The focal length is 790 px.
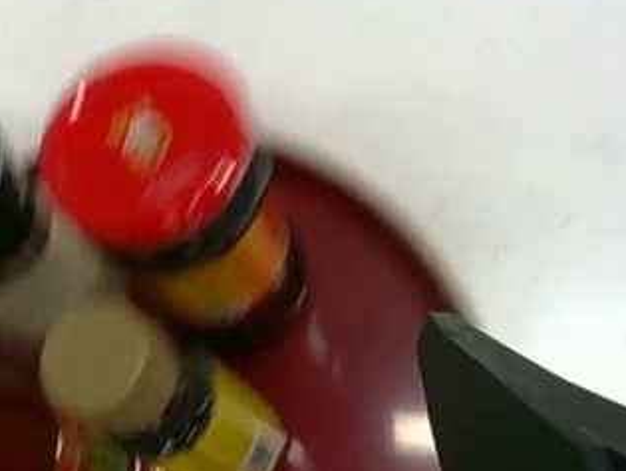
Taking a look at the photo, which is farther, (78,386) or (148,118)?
(148,118)

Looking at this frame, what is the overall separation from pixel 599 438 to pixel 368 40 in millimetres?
341

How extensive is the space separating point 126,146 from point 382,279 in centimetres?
15.2

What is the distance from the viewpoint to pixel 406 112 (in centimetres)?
38.8

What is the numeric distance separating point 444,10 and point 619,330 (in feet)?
0.595

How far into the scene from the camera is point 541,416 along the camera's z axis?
0.317 feet

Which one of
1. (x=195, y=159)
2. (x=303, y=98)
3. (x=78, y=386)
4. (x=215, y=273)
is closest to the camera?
(x=78, y=386)

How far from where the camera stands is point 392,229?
33.8 centimetres

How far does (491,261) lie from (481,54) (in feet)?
0.360

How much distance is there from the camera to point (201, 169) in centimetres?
22.8

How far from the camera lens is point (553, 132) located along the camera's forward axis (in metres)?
0.372

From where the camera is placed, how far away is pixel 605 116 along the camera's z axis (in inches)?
14.62

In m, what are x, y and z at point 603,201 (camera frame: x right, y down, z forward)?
(0.125, -0.015, 0.355)

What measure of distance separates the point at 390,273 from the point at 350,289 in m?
0.019

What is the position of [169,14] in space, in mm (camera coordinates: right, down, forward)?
(-81, -125, 435)

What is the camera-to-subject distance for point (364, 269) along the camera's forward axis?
35.3 cm

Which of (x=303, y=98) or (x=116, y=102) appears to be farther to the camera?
(x=303, y=98)

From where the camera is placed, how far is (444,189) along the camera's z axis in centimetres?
36.7

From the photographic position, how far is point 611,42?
0.387 m

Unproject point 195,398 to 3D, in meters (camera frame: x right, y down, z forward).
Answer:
(-0.035, 0.048, 0.231)

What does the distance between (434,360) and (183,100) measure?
13.0 cm

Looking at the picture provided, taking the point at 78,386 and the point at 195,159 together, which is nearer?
the point at 78,386

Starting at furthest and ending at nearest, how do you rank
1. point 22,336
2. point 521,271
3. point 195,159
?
point 521,271 → point 22,336 → point 195,159
